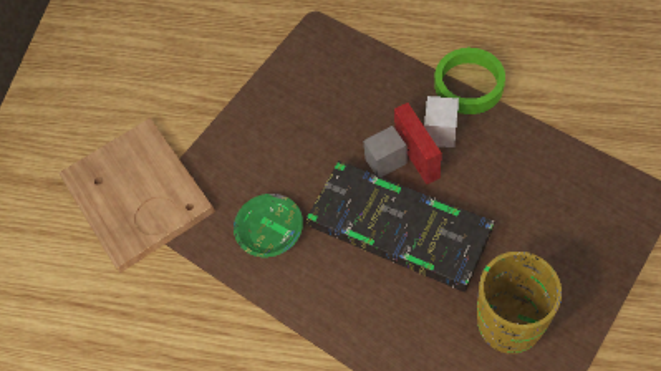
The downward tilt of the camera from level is 62°.
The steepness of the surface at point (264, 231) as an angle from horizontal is 0°.
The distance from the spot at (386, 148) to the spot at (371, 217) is 9.1 cm.
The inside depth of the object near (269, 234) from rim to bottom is 1.3 cm.
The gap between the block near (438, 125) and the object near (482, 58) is 1.1 cm.
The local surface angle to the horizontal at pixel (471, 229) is 0°.
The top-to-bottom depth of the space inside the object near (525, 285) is 10.9 cm.
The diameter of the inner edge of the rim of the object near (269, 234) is 7.7 cm.
